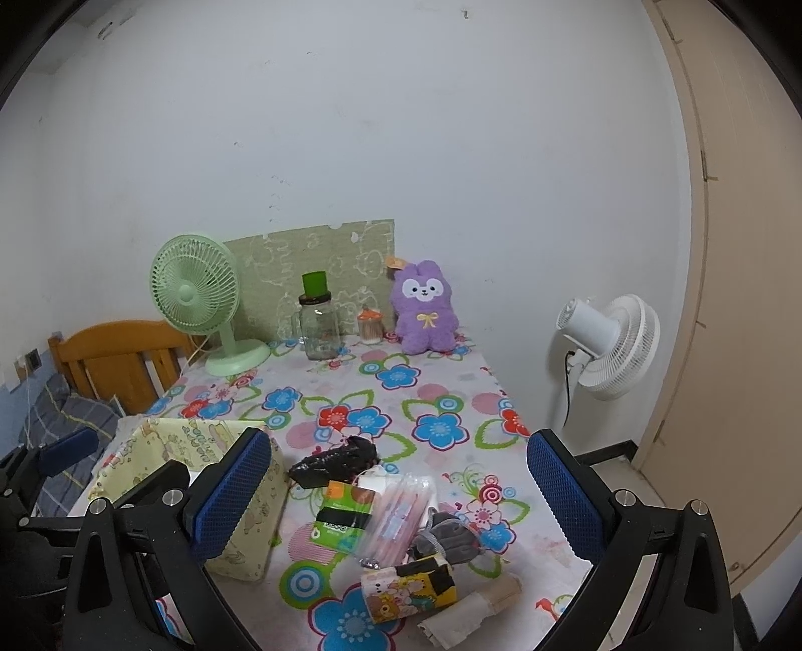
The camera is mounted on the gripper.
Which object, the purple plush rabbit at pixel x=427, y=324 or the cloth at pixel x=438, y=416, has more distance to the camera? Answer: The purple plush rabbit lies farther out.
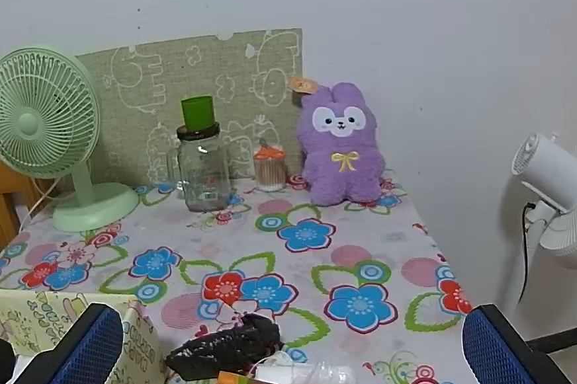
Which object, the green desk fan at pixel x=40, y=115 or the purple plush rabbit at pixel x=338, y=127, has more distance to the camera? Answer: The purple plush rabbit lies farther out.
